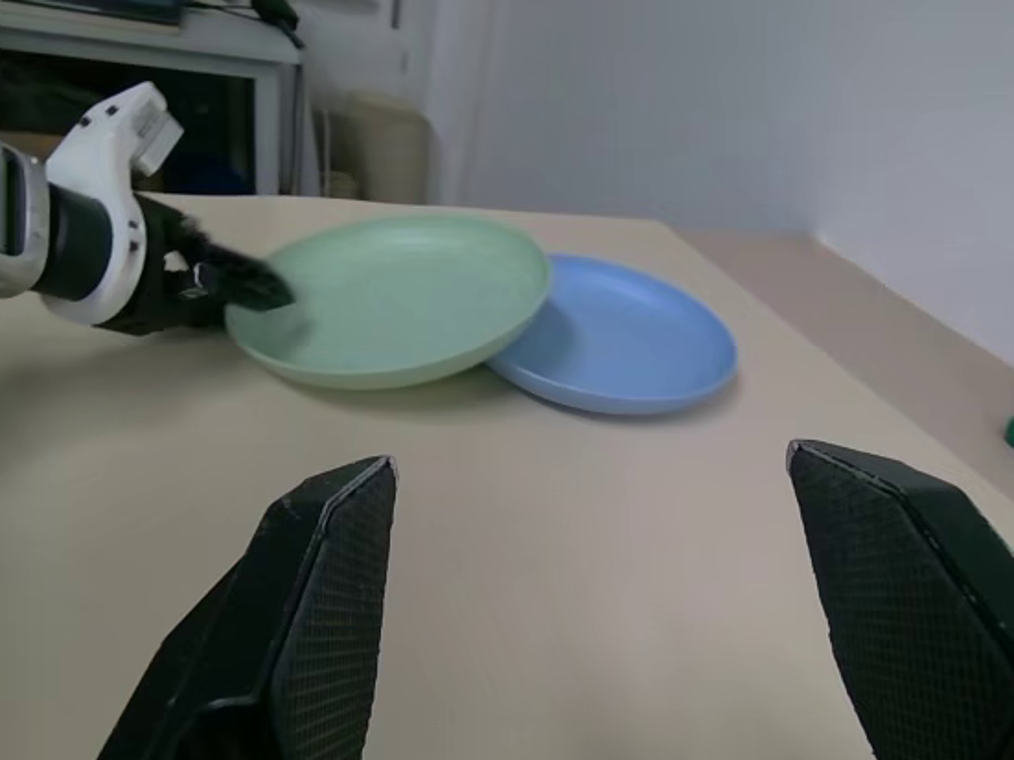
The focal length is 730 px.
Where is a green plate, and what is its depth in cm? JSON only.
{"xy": [411, 300], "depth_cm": 47.8}
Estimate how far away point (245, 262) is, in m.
0.399
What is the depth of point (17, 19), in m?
1.040
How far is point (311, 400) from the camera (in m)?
0.391
